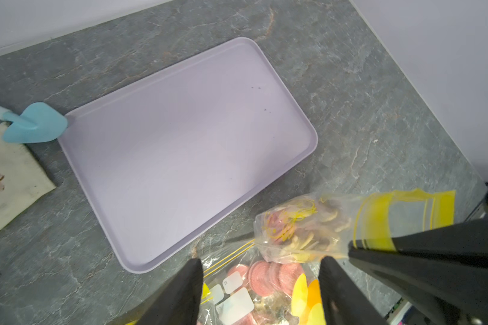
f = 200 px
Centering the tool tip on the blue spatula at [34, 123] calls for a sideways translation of thirty-five centimetres left.
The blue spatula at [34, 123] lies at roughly thirty-two centimetres from the camera.
